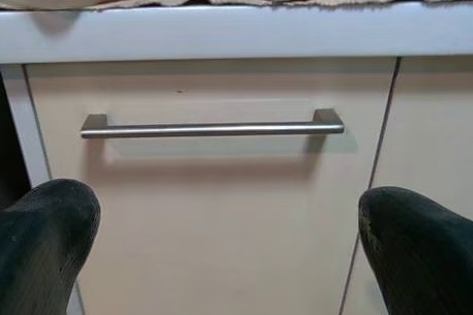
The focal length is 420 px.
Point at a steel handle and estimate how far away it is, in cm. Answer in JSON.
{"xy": [210, 130], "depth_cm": 32.2}
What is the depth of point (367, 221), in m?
0.096
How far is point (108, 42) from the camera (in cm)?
30.0
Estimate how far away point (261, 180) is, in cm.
37.6
